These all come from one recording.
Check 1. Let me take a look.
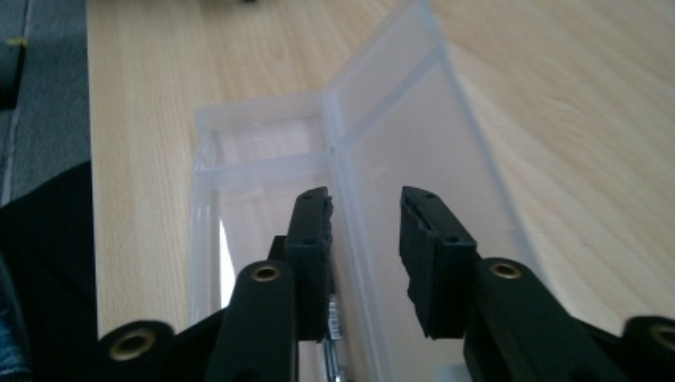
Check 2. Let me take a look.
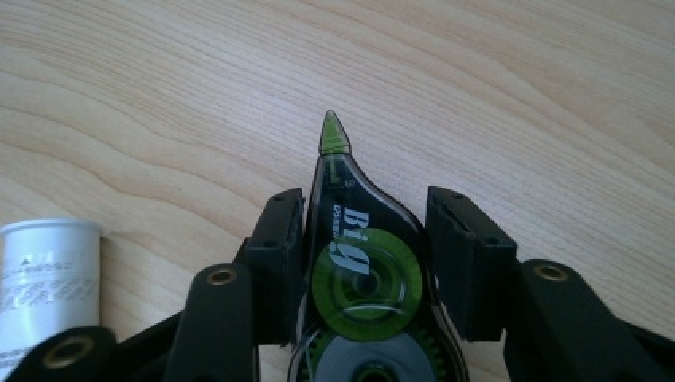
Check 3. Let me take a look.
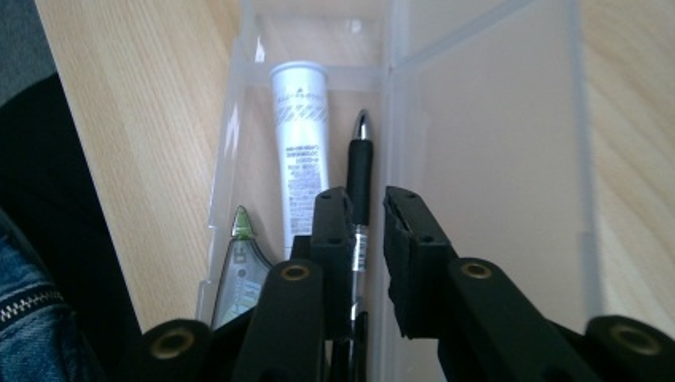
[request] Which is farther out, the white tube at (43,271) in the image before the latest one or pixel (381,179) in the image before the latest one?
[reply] pixel (381,179) in the image before the latest one
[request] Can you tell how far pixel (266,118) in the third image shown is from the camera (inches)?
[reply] 7
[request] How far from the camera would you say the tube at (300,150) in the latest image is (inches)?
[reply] 5
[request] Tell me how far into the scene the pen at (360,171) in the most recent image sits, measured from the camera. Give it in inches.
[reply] 6
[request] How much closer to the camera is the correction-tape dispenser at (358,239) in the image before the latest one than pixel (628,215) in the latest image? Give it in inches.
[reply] 3
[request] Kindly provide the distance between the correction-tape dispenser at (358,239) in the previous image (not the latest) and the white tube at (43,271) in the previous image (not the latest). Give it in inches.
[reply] 4
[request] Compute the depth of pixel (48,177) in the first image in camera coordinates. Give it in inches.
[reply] 38
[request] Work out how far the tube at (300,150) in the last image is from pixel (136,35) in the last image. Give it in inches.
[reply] 5
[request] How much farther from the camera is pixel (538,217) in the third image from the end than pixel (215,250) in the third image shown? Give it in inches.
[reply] 1
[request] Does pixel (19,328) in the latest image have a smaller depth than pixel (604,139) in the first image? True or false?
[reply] True.
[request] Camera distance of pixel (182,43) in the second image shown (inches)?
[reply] 6
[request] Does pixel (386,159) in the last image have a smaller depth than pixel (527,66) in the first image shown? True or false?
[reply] True.
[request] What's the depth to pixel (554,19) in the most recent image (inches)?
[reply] 7
